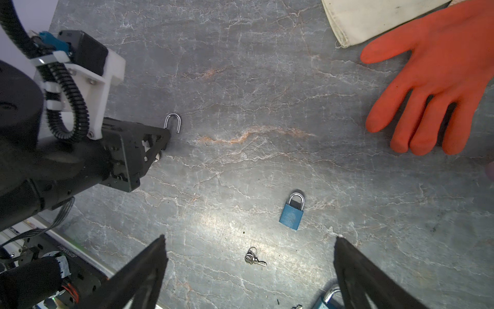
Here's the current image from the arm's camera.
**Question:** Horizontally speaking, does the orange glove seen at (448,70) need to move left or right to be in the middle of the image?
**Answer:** left

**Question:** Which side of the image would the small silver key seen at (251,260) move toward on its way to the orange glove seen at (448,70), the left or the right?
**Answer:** right

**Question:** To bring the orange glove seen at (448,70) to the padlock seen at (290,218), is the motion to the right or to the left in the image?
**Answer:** left

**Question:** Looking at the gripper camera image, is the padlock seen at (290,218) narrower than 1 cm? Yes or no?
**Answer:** no

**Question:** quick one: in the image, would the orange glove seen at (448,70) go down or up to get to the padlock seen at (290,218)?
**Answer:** down

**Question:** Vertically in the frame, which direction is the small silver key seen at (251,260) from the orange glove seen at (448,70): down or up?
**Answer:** down

